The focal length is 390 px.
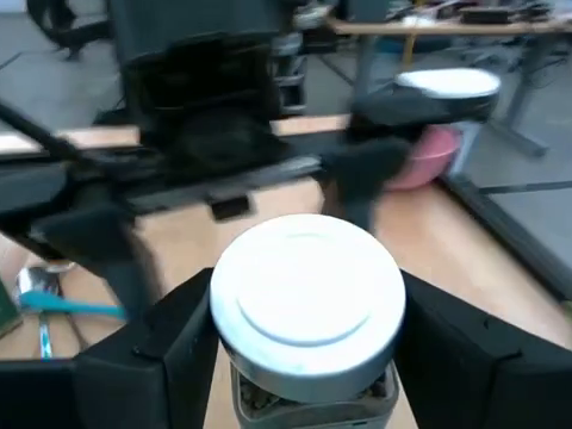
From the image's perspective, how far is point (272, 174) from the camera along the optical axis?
0.556 feet

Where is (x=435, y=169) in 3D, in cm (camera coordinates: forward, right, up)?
(52.2, 19.6, 5.9)

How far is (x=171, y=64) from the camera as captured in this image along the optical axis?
131mm

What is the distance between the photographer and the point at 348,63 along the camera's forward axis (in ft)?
12.823

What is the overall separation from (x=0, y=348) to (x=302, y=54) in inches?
81.23

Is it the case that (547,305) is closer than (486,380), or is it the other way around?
(486,380)

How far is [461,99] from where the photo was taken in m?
1.701

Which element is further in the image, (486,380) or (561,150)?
(561,150)

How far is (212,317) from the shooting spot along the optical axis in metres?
0.085

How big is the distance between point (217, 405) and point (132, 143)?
45.6cm

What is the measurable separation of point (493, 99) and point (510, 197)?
64.5 centimetres

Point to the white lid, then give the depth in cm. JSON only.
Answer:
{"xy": [308, 308], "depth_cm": 8.1}

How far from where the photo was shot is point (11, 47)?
12.257 ft

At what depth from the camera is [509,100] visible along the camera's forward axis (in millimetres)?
3069

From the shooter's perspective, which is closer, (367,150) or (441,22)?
(367,150)

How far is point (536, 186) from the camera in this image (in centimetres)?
226.5

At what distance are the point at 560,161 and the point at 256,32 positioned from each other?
298.0 centimetres

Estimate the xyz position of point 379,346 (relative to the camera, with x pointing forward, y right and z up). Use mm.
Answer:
(78, 18, -26)
